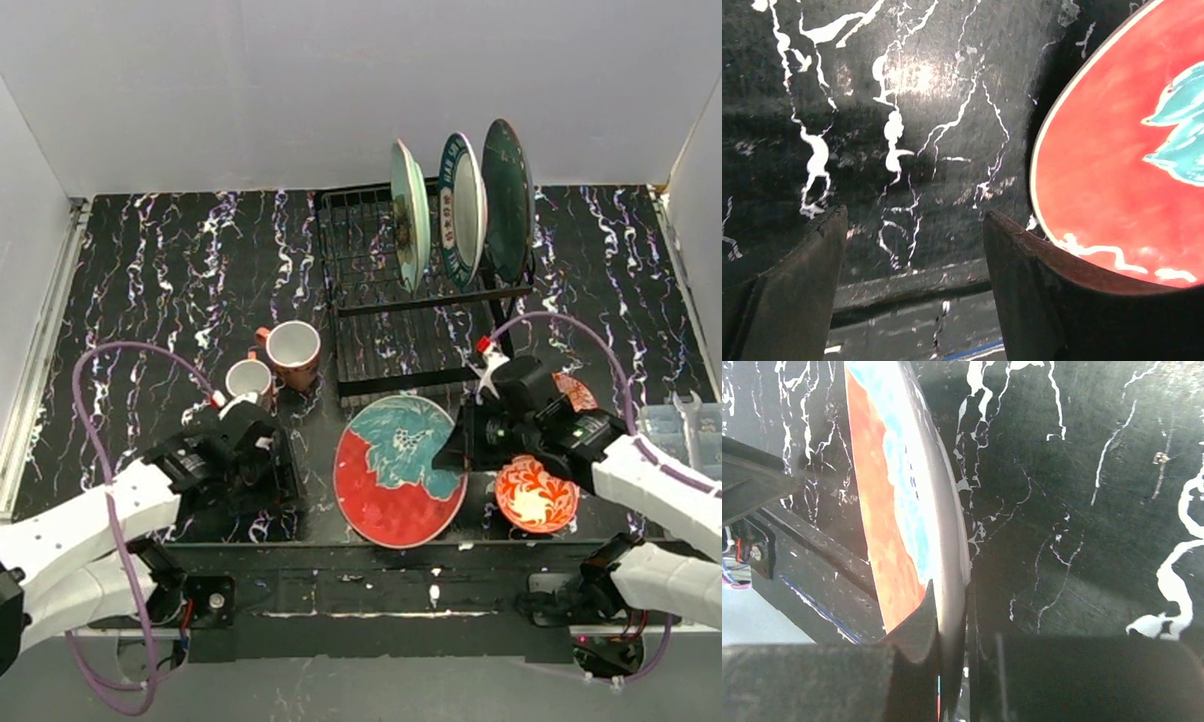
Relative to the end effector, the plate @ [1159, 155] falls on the right.
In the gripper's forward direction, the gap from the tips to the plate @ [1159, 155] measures 0.042 metres.
